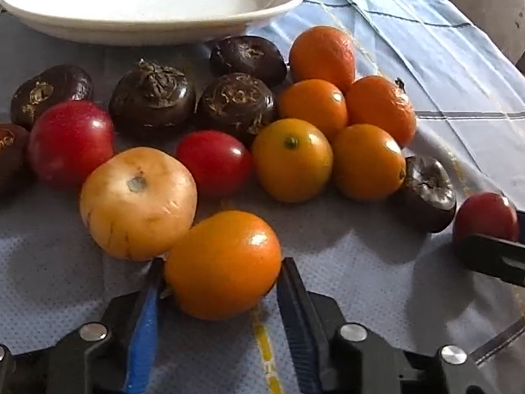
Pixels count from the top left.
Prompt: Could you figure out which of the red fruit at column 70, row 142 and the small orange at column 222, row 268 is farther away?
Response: the red fruit

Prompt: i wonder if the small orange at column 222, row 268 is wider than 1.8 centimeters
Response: yes

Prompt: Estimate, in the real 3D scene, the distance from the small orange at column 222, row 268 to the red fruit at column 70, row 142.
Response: 0.074 meters

